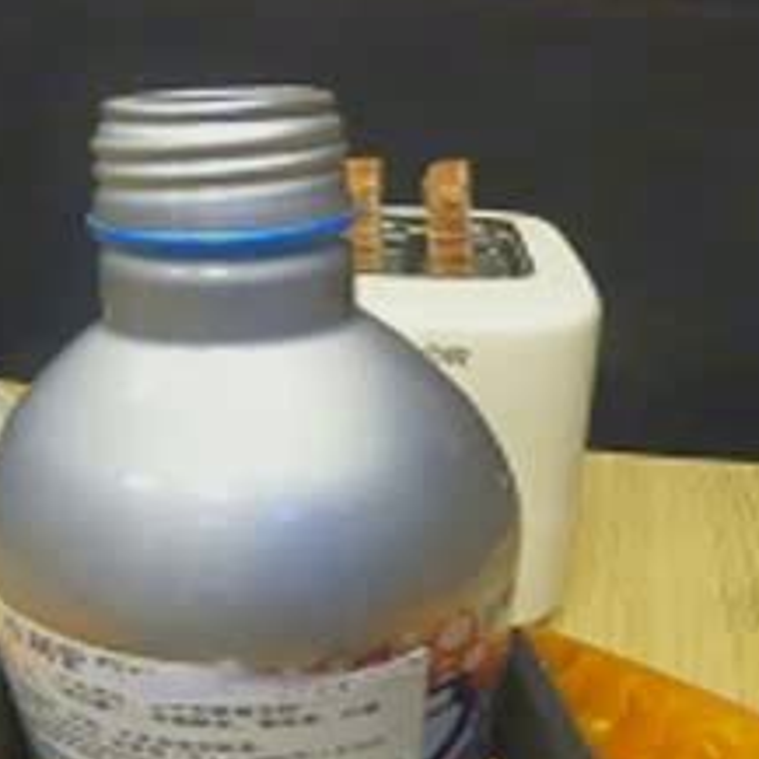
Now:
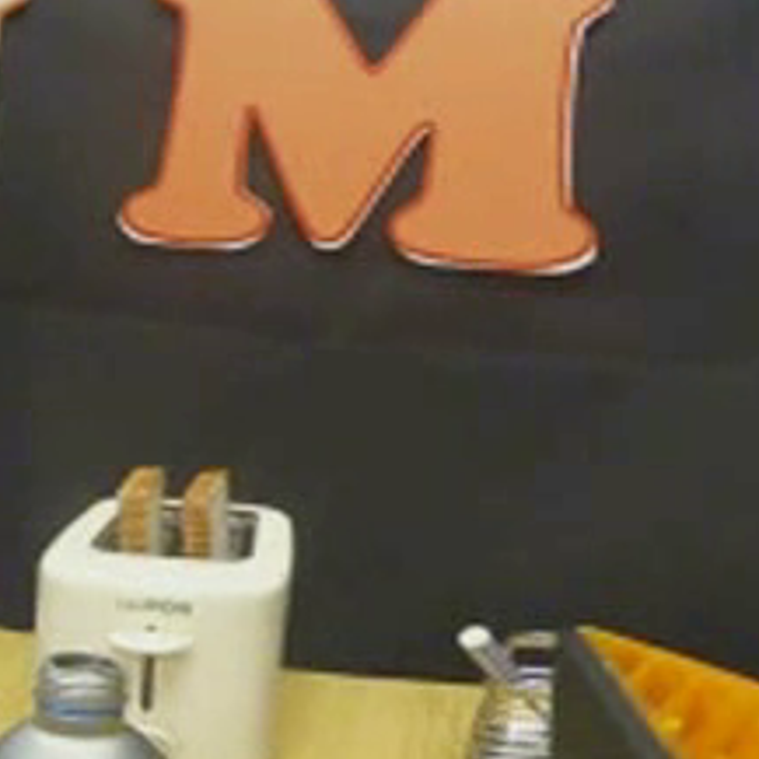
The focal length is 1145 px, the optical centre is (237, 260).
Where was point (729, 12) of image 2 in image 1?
out of view
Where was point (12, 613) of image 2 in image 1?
hidden
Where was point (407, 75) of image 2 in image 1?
out of view
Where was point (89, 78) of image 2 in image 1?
out of view
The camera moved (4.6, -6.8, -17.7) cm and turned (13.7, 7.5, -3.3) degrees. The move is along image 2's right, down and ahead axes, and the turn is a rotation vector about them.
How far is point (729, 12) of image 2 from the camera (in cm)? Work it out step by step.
Match in image 1: out of view, so can't triangulate
Estimated depth ≈ 79.1 cm
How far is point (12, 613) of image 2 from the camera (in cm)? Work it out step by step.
Match in image 1: hidden, so can't triangulate
Estimated depth ≈ 91.1 cm
